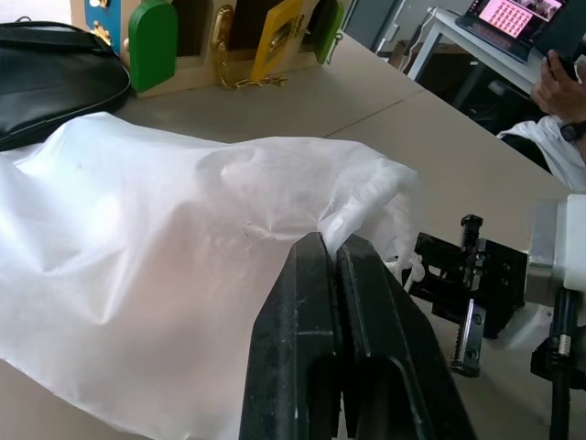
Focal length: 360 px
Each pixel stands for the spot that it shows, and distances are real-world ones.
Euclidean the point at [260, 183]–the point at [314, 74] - 17 inches.
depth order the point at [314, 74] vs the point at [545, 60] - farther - The point at [545, 60].
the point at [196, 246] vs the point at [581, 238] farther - The point at [581, 238].
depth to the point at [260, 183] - 4 inches.
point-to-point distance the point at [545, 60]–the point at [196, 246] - 43 inches.
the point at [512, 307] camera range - 7 inches.
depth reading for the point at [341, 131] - 17 inches.
